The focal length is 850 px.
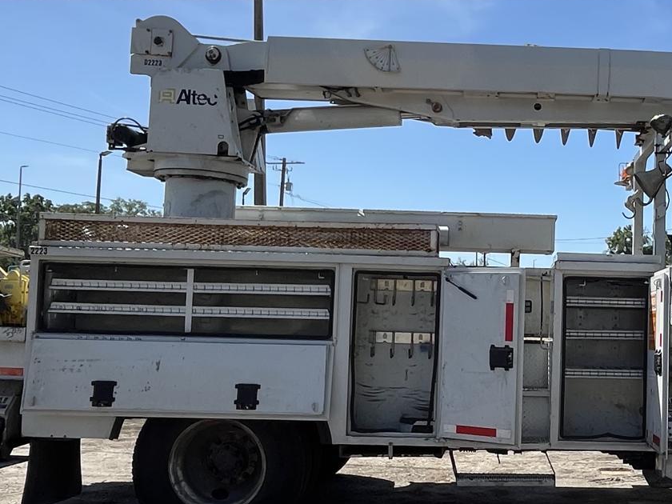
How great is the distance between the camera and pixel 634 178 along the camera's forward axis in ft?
20.7

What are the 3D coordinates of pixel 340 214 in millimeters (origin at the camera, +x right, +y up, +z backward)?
(65, 282, -6512)

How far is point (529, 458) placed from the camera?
20.7 feet

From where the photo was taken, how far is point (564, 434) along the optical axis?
5.55 meters

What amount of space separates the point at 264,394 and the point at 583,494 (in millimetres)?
3241

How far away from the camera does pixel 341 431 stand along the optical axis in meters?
5.57

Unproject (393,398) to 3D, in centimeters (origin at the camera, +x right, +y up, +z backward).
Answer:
(41, -101, -592)

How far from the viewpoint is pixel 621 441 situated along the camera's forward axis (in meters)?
5.42

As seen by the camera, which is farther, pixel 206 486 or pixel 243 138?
pixel 243 138

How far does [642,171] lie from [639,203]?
370 millimetres

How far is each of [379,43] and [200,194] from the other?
5.87 feet

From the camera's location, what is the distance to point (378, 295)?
5.96 metres

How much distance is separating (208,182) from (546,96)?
8.77ft

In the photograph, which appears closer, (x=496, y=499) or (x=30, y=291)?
(x=30, y=291)

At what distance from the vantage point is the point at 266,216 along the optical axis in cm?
692

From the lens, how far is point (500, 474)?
17.9 feet

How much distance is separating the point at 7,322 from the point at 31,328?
639 mm

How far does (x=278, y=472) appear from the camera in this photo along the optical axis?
5679 mm

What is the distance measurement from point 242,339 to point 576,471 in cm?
405

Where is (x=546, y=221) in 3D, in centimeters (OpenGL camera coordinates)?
(151, 22, -597)
